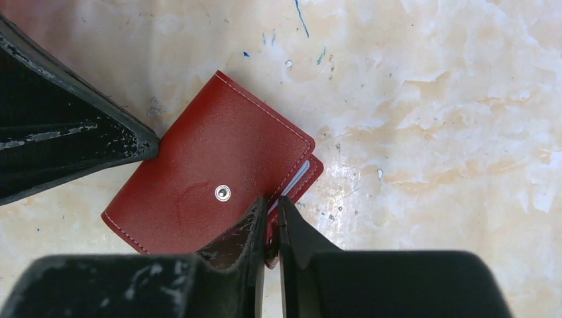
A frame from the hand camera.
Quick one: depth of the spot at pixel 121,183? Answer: Approx. 16.8 cm.
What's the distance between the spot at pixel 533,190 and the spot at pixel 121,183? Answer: Approx. 25.2 cm.
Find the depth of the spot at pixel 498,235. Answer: Approx. 17.7 cm.
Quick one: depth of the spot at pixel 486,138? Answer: Approx. 17.4 cm.
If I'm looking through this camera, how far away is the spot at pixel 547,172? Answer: Approx. 17.6 cm.
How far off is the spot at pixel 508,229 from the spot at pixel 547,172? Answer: Approx. 4.3 cm.
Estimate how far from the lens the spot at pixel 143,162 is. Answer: Approx. 15.7 cm.
